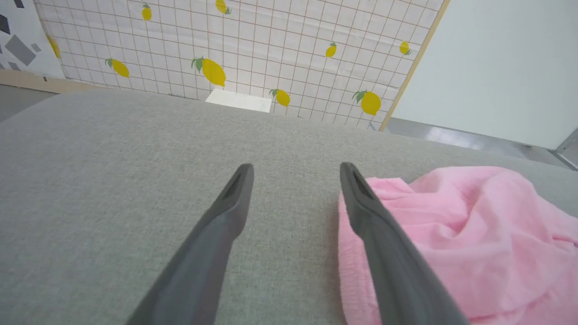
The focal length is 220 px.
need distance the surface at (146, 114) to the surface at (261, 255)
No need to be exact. approx. 24 cm
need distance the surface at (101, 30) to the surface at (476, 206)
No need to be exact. approx. 104 cm
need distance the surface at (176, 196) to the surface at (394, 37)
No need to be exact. approx. 79 cm
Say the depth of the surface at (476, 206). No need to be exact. approx. 19 cm
